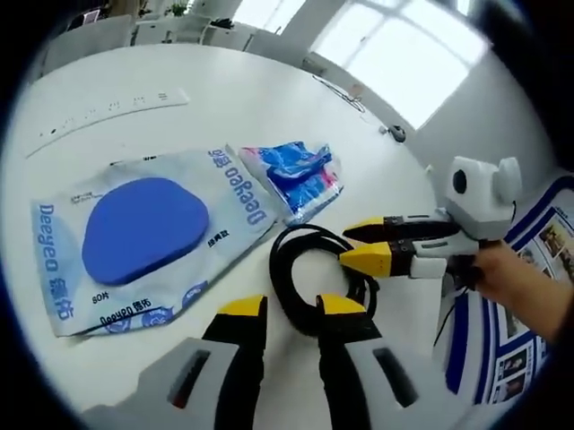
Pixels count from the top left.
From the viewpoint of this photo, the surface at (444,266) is 11 centimeters away.
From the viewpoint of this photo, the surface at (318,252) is 19 centimeters away.
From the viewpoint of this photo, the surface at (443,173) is 152 centimeters away.
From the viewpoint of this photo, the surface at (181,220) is 12 centimeters away.
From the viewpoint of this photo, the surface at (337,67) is 173 centimeters away.
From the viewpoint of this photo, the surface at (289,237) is 18 centimeters away.
